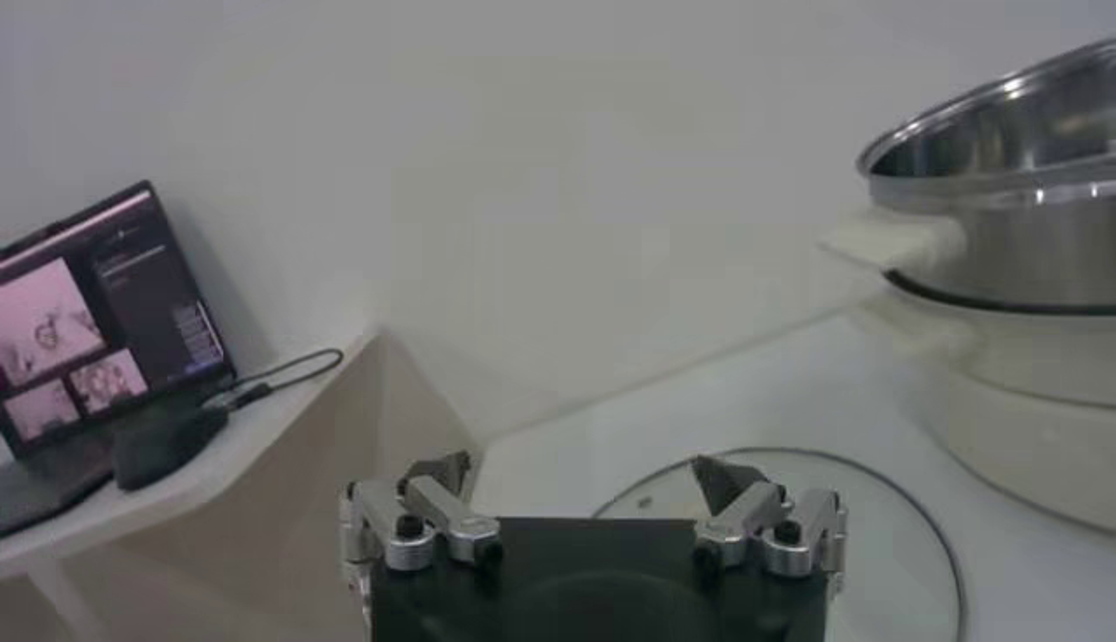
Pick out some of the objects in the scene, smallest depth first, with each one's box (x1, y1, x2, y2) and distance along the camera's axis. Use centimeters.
- white electric pot: [851, 291, 1116, 530], 31.3 cm
- black computer mouse: [113, 408, 228, 490], 43.5 cm
- laptop: [0, 181, 235, 536], 68.3 cm

